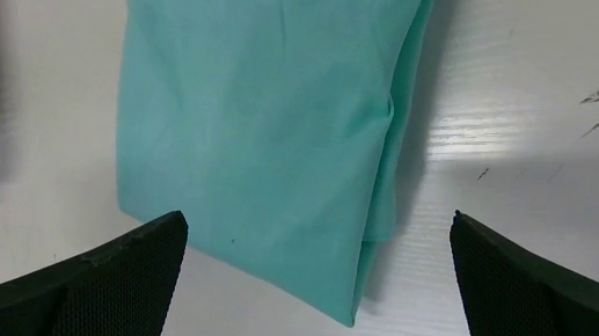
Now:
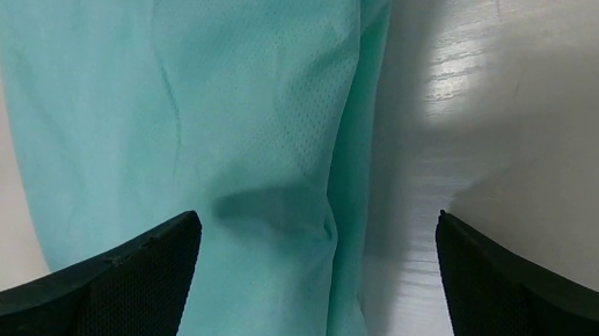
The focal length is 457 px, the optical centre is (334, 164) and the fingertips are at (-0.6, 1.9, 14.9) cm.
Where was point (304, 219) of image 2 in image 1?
[374, 99]
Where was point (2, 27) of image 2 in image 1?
out of view
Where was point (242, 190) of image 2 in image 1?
[332, 85]
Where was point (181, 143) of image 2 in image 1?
[285, 57]
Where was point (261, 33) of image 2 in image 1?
out of view
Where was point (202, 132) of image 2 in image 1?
[304, 47]
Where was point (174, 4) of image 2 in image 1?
out of view
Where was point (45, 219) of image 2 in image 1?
[131, 142]
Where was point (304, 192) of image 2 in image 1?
[376, 83]
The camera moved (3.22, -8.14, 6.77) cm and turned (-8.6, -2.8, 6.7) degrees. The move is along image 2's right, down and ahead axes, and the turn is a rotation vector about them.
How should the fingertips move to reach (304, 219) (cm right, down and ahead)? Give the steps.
Same point in image 1: (374, 99)
Lens distortion: small
Corrected for the turn = (374, 99) rotated by (8.6, 2.8, -6.7) degrees = (386, 21)
Disparity in y = 21 − 219 = -198 px
Pixels from centre = 21 − 164 = -143 px
Depth = (focal length × move down − pixels from centre × move ahead) ÷ disparity = (457 × (-8.14) − (-143) × 6.77) ÷ (-198) = (-3719.98 − (-968.11)) ÷ (-198) = -2751.87 ÷ (-198) = 13.9 cm
Right of the camera = (x − centre x) × depth ÷ focal length = (304 − 334) × 13.9 ÷ 457 = -0.9 cm
Down from the camera = (y − centre y) × depth ÷ focal length = (219 − 164) × 13.9 ÷ 457 = 1.7 cm
Offset = (right, down, depth) − fingertips = (-0.9, 1.7, 13.9) − (-0.6, 1.9, 14.9) = (-0.3, -0.2, -1.0) cm
If I closed now, would that point be between the fingertips? yes
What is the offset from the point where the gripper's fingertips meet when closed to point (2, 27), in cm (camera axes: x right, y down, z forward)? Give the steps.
Same point in image 1: out of view, so can't triangulate
Estimated depth ≈ 22.3 cm
Right of the camera ≈ -16.5 cm
Down from the camera ≈ -6.8 cm
Offset = (right, down, depth) − fingertips = (-16.5, -6.8, 22.3) − (-0.6, 1.9, 14.9) = (-15.9, -8.7, 7.4) cm
If I closed now, would that point be between the fingertips? no
